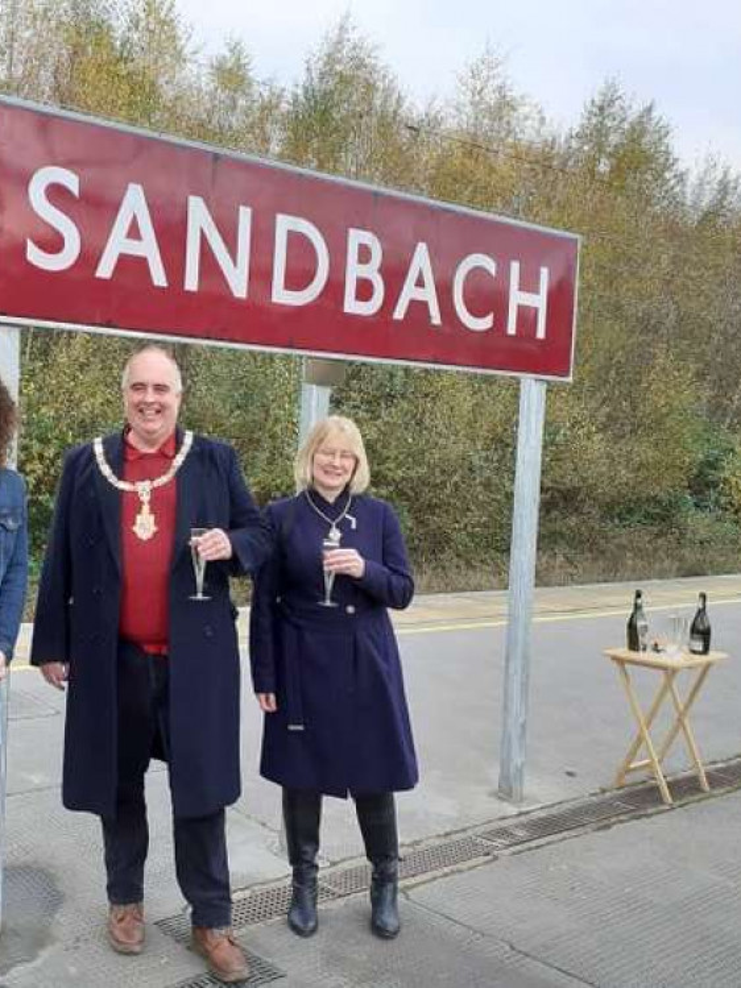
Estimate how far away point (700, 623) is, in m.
5.121
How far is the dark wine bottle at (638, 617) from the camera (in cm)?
490.6
